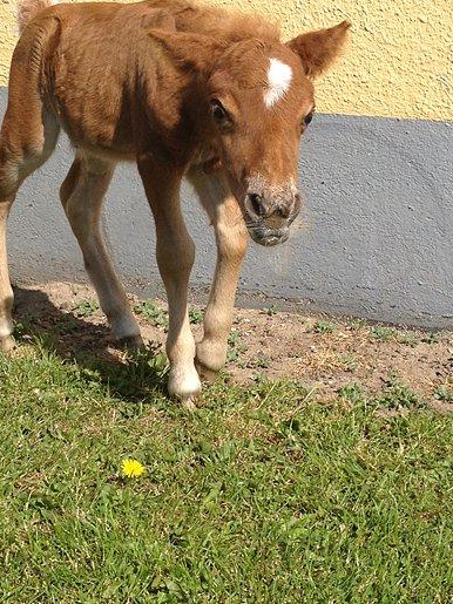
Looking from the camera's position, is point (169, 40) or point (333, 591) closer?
point (333, 591)

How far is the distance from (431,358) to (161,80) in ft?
6.42

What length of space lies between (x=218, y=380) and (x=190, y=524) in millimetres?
1083

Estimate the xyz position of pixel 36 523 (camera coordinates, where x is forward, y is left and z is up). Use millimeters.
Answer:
(3404, 612, -715)

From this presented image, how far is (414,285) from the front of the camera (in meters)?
5.23

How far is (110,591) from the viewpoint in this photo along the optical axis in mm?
3051

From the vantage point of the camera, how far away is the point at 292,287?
5.45 metres

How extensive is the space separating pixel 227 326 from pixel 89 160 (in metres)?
1.28

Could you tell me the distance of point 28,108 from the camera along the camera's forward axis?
15.4 ft

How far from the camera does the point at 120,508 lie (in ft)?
11.4

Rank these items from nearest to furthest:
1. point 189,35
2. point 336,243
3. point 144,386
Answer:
1. point 189,35
2. point 144,386
3. point 336,243

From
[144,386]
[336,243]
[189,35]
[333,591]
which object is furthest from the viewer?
[336,243]

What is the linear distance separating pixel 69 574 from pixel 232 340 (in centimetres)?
210

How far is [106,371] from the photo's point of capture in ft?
15.2

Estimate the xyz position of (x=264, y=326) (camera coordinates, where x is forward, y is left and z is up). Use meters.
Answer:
(5.26, -0.20, -0.12)

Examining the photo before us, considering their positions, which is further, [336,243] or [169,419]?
[336,243]

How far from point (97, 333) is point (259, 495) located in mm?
1903

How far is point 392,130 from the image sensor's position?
16.6 ft

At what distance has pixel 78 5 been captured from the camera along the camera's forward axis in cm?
471

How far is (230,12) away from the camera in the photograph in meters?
3.94

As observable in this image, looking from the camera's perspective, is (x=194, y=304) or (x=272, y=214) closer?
(x=272, y=214)

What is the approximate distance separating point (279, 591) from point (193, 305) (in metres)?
2.62

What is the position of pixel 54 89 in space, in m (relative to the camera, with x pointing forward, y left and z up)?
(4.56, 0.76, 0.95)
